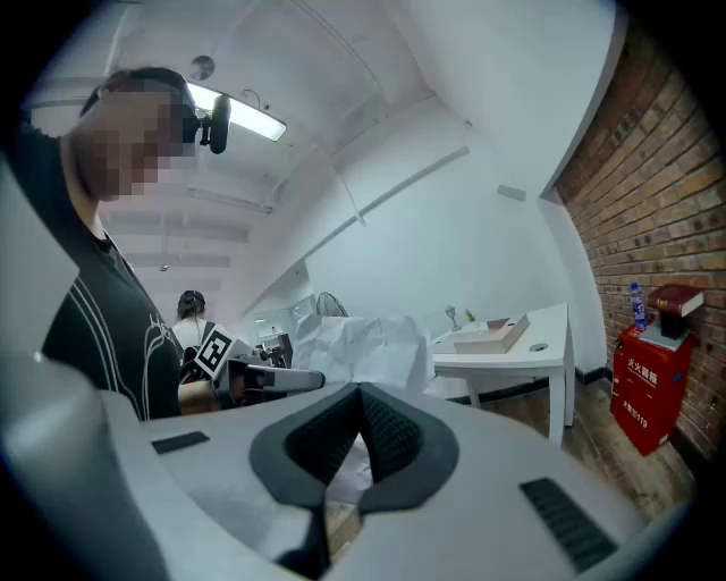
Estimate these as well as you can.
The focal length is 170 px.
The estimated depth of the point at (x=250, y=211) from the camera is 2.577 m.
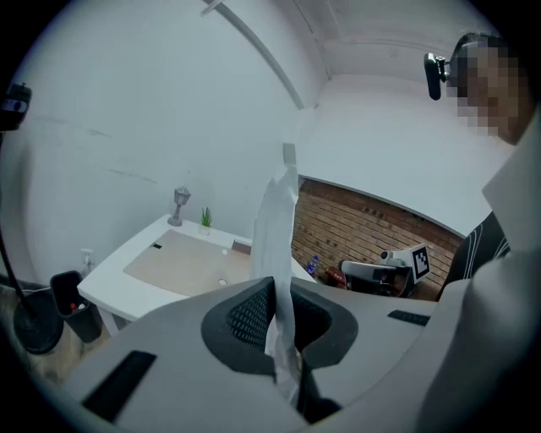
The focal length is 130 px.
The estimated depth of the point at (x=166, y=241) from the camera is 0.384 m.
